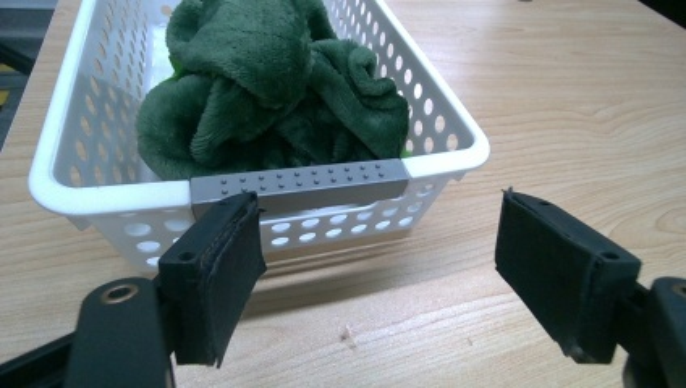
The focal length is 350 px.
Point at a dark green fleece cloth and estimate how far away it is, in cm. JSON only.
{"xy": [272, 101], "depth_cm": 16.3}
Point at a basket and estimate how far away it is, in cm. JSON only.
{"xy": [348, 201], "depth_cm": 13.8}
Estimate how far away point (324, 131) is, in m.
0.206
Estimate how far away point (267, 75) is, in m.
0.151
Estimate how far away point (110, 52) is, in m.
0.187
